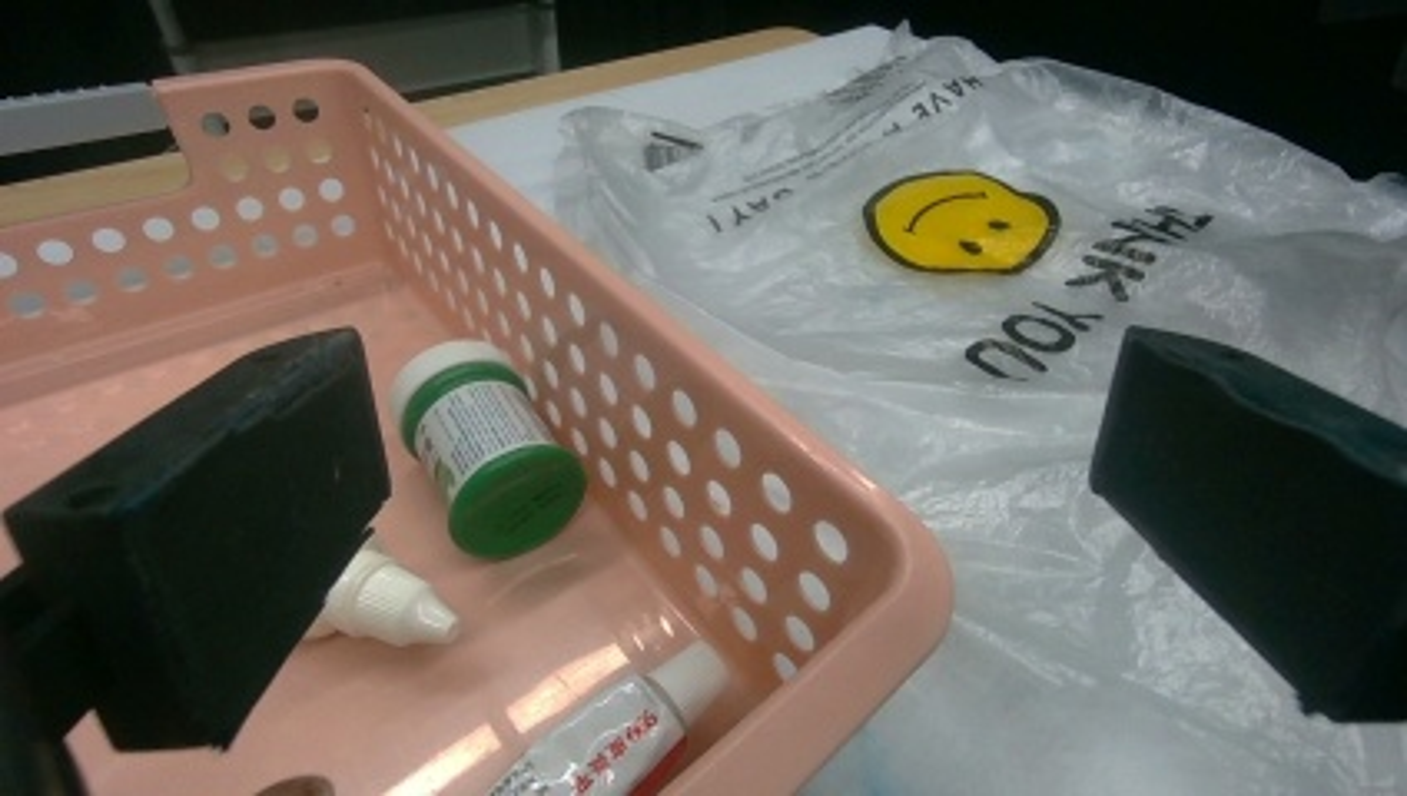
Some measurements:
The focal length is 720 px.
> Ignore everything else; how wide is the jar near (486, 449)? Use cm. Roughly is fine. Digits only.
3
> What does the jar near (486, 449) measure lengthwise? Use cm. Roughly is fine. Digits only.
7
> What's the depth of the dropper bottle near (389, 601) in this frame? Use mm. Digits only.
172
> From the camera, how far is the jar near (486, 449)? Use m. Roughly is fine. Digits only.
0.19
